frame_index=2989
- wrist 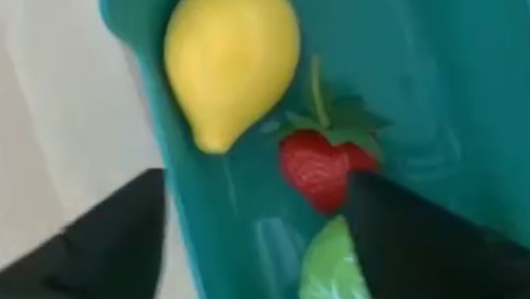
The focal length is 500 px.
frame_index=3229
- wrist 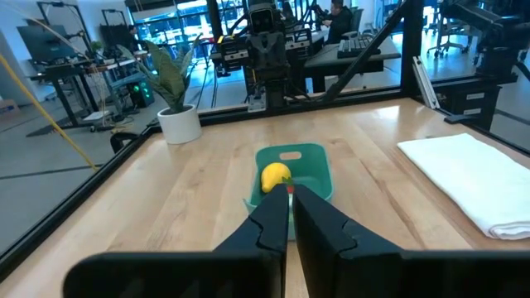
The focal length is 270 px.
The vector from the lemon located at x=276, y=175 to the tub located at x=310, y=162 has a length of 7.0 cm.
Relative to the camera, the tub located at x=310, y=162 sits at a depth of 42.5 cm.
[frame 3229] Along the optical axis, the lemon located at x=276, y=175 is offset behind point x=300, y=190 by 28.7 cm.
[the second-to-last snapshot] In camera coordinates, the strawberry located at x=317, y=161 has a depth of 15.6 cm.
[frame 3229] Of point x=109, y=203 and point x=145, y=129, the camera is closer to point x=109, y=203.
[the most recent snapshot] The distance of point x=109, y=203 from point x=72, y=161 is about 320.8 cm.
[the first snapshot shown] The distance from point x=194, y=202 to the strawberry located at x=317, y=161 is 4.0 cm.
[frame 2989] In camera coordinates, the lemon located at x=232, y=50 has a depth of 14.5 cm.
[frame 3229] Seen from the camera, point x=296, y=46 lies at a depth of 53.5 cm.
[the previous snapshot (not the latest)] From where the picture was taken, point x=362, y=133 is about 16.4 cm away.
